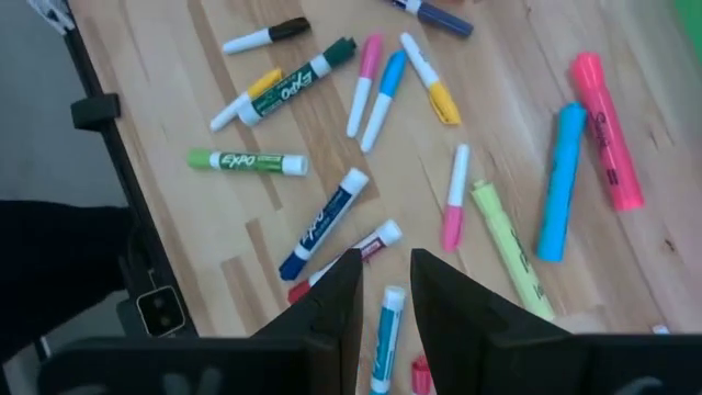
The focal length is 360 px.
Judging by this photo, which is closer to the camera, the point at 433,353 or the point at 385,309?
the point at 433,353

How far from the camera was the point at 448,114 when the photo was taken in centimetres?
28.9

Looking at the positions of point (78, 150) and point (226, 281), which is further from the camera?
point (78, 150)

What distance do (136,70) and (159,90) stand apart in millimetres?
35

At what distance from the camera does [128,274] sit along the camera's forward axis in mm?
335

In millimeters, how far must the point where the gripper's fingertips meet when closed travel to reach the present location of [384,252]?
210

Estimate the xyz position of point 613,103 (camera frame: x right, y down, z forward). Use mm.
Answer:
(199, -73, 269)

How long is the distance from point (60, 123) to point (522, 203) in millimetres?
1600

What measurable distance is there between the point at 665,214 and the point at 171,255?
438 mm

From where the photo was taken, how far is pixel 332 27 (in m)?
0.314

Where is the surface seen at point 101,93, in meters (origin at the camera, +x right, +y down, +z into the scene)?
(-0.266, -0.112, 0.374)

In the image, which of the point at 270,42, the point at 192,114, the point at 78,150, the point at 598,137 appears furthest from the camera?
the point at 78,150

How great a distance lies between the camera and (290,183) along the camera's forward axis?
332mm

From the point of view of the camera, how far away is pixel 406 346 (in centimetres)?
31.6

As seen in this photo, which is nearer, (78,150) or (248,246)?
(248,246)

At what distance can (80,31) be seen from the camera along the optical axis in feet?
1.238

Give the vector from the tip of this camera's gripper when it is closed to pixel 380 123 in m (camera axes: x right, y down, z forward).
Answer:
(0.013, -0.083, 0.194)

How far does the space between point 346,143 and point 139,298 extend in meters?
0.235

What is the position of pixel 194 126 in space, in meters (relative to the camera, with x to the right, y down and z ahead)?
(-0.157, -0.072, 0.352)

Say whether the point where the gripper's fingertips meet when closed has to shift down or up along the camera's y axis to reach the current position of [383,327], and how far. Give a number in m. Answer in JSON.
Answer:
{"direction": "down", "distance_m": 0.091}

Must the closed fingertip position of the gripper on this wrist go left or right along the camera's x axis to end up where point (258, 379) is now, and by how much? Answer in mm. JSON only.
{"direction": "left", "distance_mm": 20}

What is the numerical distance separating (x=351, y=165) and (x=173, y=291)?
8.66 inches

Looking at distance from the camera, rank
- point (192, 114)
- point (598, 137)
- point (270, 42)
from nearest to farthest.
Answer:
point (598, 137), point (270, 42), point (192, 114)

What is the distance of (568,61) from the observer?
10.79 inches

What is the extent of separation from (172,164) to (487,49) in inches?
12.33

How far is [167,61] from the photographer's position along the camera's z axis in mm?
355

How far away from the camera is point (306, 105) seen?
1.064 ft
